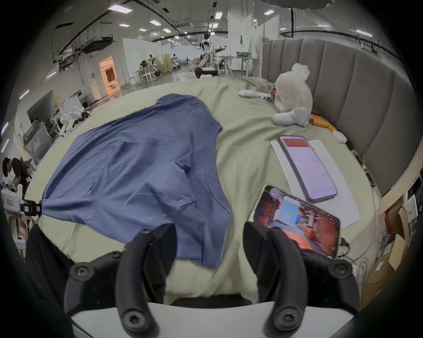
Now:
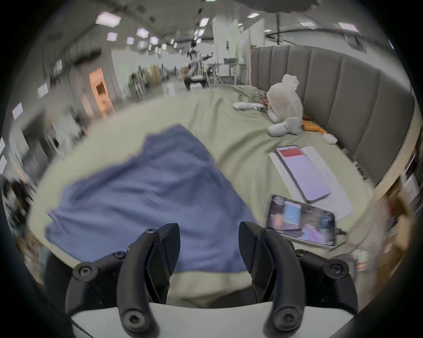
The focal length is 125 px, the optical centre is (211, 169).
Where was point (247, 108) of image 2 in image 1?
[253, 96]
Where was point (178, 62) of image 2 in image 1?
[190, 53]
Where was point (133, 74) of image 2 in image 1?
[144, 62]
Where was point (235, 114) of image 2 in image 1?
[239, 100]
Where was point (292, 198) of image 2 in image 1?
[292, 193]
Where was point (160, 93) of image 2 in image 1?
[169, 81]
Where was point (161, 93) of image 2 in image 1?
[170, 81]
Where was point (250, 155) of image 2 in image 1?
[249, 140]
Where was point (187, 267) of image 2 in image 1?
hidden
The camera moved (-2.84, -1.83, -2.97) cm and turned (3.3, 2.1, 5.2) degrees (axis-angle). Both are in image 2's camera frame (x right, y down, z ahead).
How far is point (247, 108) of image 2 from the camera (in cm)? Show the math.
In image 1: (253, 96)
Lens distortion: too large to triangulate
Depth ≈ 49.3 cm
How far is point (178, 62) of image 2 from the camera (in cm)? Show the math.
In image 1: (190, 53)
Lens distortion: too large to triangulate
Depth ≈ 466.5 cm
